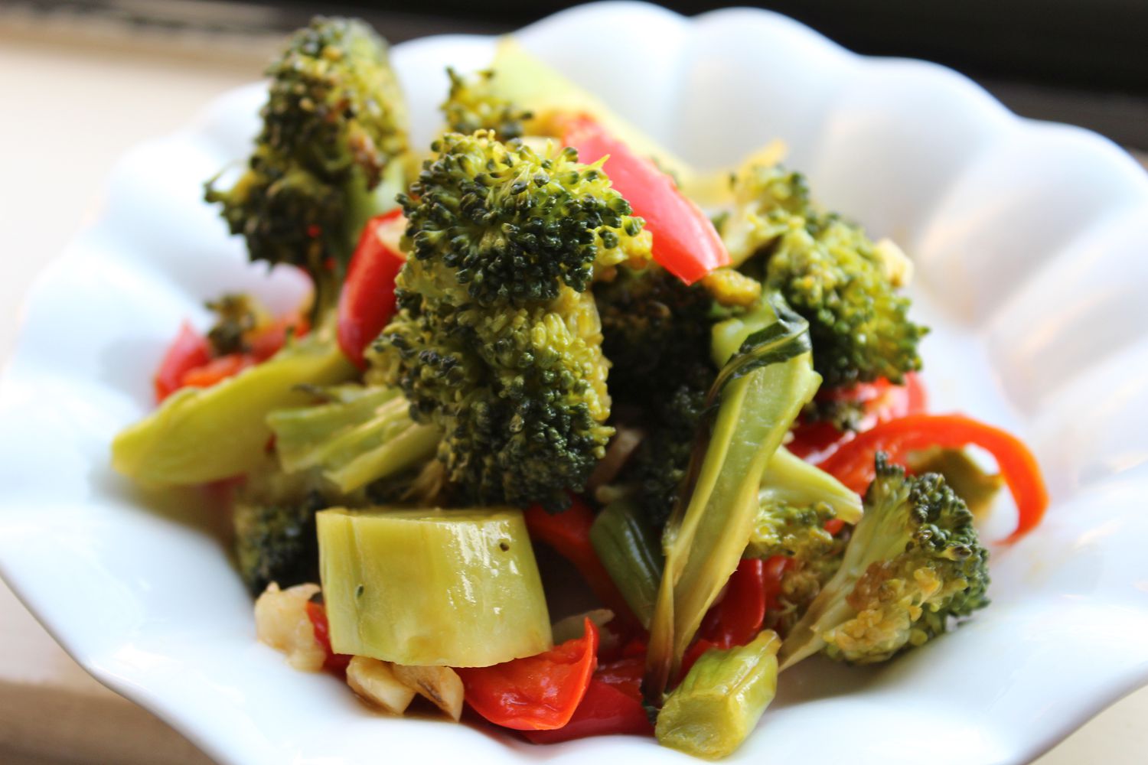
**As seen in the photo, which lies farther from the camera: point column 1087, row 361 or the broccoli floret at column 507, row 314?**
point column 1087, row 361

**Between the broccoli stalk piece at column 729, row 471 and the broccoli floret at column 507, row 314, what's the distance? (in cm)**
4.3

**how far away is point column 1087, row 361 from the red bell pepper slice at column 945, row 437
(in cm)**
3.7

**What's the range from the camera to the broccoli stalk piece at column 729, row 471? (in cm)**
23.2

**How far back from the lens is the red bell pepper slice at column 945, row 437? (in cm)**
25.9

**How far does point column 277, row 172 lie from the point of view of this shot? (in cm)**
28.8

